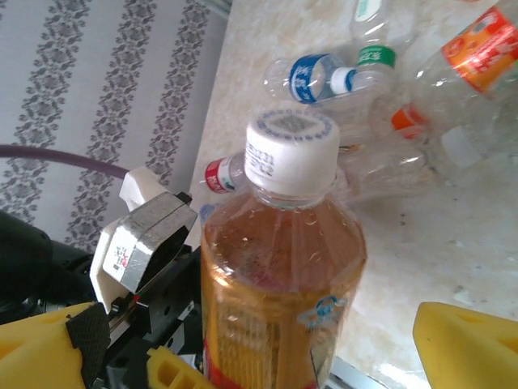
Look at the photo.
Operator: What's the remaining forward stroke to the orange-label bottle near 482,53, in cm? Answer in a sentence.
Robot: Projected onto the approach axis, the distance from the fingertips to the orange-label bottle near 482,53 comes to 18.5cm.
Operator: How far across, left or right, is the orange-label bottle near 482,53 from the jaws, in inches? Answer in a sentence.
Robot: Seen from the wrist camera, the orange-label bottle near 482,53 is offset from the fingertips by 6.5in right.
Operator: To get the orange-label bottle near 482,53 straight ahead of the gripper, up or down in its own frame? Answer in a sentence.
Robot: To aim directly at the orange-label bottle near 482,53, the end effector must shift, in its own frame, up.
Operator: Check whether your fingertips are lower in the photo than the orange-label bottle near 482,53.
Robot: Yes.
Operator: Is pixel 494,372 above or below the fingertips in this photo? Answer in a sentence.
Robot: Pixel 494,372 appears below the fingertips in the photo.
